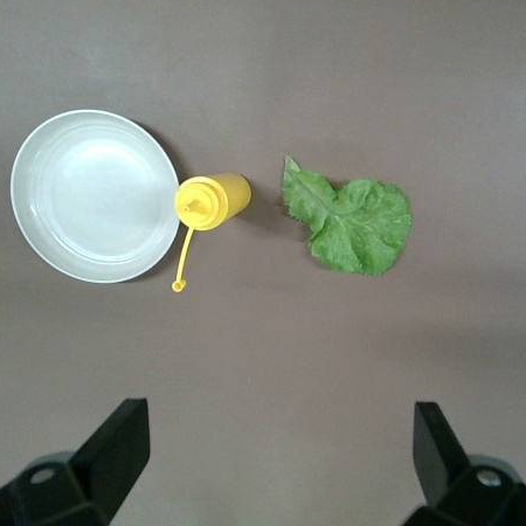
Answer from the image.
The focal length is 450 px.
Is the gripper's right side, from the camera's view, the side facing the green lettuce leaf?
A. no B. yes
B

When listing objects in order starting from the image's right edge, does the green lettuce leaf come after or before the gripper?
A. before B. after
A

